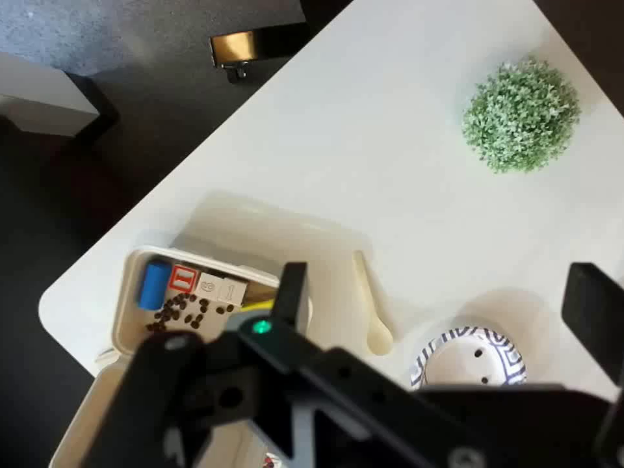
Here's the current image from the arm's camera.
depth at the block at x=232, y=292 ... 621 mm
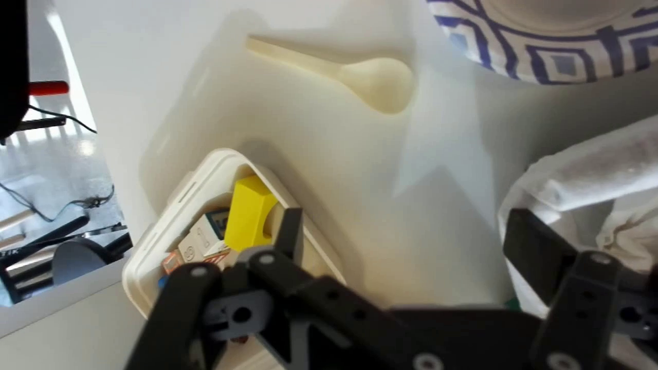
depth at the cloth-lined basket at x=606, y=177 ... 159 mm
